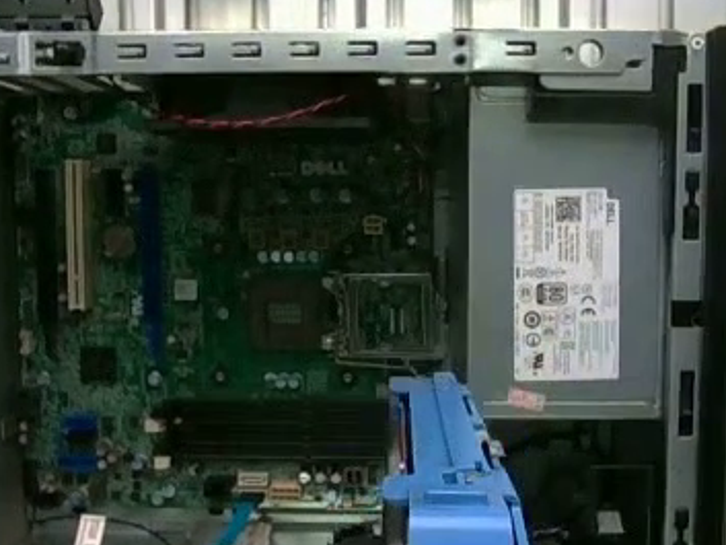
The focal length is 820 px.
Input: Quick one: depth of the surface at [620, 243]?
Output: The depth is 12.7 inches.
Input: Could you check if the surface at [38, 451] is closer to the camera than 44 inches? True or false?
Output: True.
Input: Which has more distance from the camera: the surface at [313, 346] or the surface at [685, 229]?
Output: The farther one is the surface at [313, 346].
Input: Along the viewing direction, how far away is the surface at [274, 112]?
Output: Looks like 12.8 inches.
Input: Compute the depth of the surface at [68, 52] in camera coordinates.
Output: The surface at [68, 52] sits about 12.2 inches away.
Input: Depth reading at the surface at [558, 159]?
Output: Depth: 12.6 inches.
